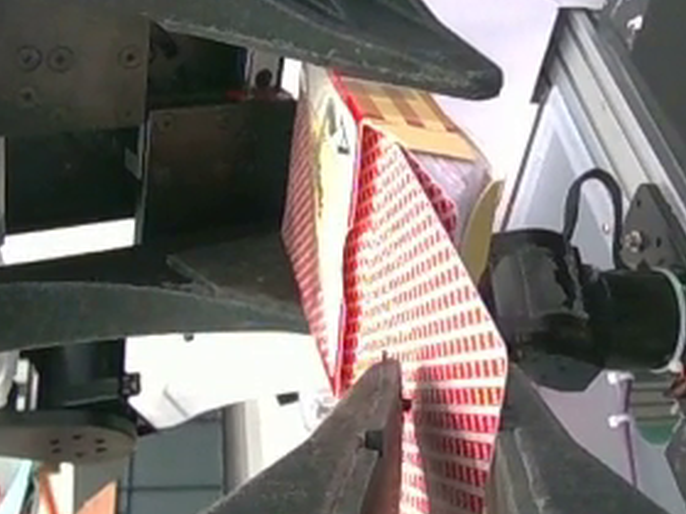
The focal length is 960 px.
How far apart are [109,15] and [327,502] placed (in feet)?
0.58

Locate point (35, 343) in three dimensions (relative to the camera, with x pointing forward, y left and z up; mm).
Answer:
(261, 80, -23)

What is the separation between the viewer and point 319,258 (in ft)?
0.74

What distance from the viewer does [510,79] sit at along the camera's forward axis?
0.82m

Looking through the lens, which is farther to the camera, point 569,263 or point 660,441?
point 660,441

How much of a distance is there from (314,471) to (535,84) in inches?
30.42

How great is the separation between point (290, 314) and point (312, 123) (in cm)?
5.0

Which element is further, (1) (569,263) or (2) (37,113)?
(1) (569,263)

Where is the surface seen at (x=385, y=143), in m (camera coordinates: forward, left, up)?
(0.184, -0.009, 0.022)

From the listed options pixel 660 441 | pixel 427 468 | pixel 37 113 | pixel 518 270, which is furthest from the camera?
pixel 660 441

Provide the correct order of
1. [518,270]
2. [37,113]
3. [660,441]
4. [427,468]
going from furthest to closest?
[660,441] > [518,270] > [37,113] > [427,468]

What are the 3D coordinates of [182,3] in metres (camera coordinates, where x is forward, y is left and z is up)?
(0.222, 0.036, 0.057)

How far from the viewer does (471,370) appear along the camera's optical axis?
0.14 m

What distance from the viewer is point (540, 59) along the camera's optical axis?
81.4 cm

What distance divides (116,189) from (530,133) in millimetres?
651

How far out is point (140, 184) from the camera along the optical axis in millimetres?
263

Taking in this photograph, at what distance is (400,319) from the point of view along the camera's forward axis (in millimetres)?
171

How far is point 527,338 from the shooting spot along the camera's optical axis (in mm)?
519

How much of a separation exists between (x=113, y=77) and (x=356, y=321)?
0.10 metres

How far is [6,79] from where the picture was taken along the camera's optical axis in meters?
0.24

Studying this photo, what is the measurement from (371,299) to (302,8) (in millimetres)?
73

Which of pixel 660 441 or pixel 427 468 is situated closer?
pixel 427 468

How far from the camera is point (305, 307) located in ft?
0.79
